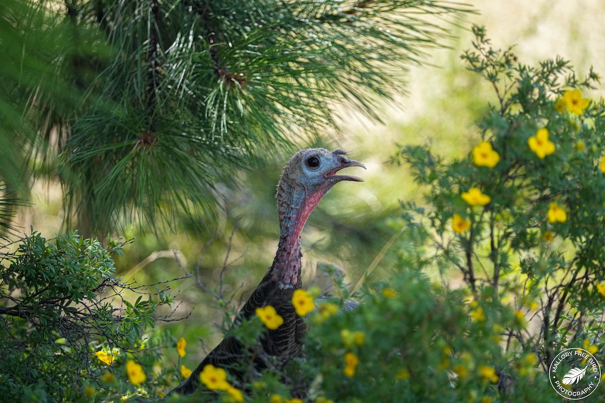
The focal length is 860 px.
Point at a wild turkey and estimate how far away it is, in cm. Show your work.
Location: (285, 262)
Edges: (235, 375), (327, 150)
Size in the image = sqrt((327 - 235)^2 + (375 - 150)^2) = 243 px
Physical size ≈ 27.0 cm
Depth = focal length * physical size / size in the image = 860 * 27.0 / 243 = 95.6 cm
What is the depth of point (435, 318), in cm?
66.2
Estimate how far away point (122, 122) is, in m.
0.953
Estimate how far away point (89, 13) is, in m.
0.994
